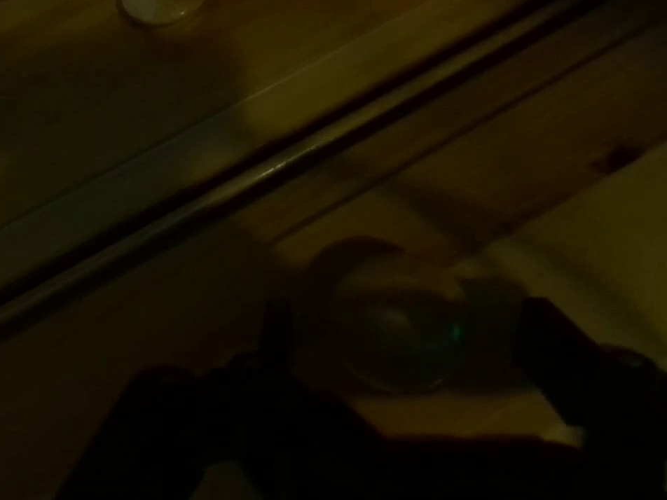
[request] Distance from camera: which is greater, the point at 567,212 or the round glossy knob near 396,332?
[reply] point at 567,212
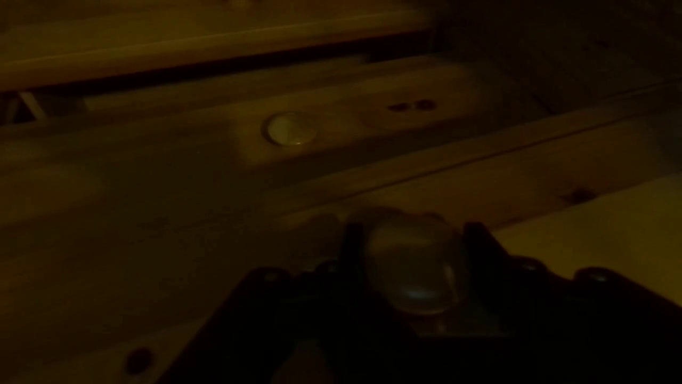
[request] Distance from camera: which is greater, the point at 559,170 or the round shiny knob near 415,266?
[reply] point at 559,170
